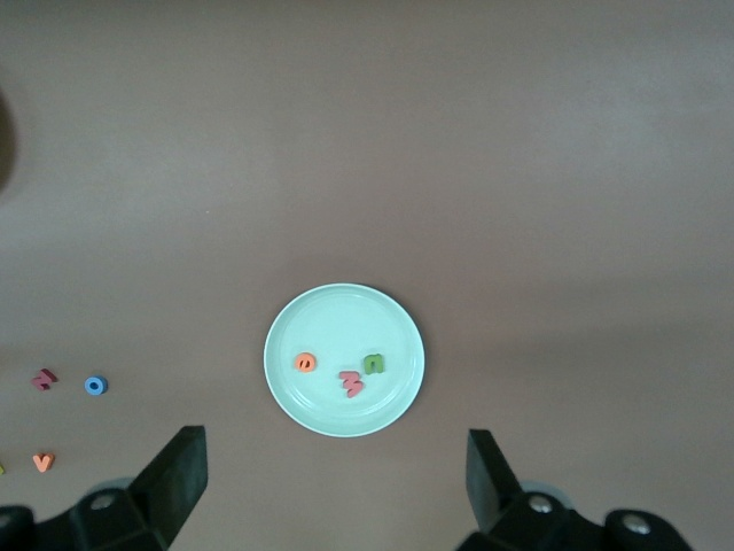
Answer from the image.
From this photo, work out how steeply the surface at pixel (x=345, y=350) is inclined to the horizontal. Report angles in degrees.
0
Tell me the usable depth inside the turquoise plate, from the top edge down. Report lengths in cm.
1.9
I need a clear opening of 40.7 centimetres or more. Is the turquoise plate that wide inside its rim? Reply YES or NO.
NO
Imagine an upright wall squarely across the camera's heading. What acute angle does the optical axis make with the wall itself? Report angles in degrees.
9
